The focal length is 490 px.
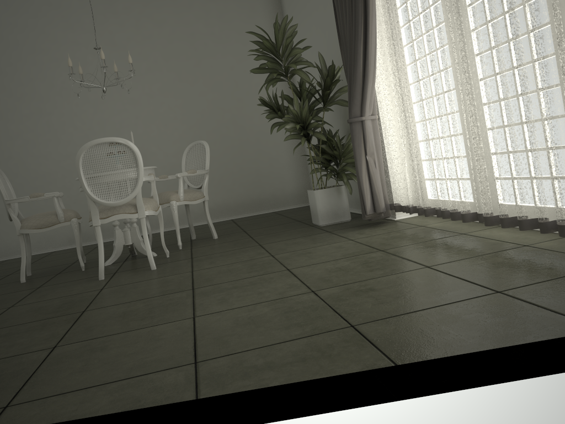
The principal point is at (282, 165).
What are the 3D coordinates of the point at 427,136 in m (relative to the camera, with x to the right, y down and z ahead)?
(1.03, -0.21, 3.44)

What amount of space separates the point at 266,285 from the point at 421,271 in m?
0.83

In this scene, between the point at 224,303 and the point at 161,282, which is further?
the point at 161,282

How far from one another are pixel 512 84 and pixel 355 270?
129 cm

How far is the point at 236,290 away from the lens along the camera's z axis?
106 inches

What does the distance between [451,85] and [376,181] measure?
4.24 feet

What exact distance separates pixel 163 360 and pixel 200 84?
18.6 feet

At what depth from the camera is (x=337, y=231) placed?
4.23 m

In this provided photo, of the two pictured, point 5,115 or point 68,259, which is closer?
point 68,259

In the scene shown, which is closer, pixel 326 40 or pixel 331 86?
pixel 331 86

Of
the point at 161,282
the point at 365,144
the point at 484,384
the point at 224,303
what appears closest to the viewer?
the point at 484,384

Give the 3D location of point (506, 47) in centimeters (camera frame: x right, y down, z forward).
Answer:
(117, -62, 254)

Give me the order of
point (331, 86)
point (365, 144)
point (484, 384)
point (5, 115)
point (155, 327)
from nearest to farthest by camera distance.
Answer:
point (484, 384) < point (155, 327) < point (365, 144) < point (331, 86) < point (5, 115)

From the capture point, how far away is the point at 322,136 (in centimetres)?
459

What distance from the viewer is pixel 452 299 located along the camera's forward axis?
1938 millimetres

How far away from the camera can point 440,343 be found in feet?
5.05

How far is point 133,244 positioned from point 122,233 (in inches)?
7.6

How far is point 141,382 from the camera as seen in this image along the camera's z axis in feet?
5.29

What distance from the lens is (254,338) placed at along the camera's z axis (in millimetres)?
1858

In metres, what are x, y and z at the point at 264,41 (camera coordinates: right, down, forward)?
(-0.17, -1.14, 4.45)

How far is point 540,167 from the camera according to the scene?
239cm

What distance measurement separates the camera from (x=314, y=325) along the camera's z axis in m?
1.90

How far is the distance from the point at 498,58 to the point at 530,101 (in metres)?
0.30
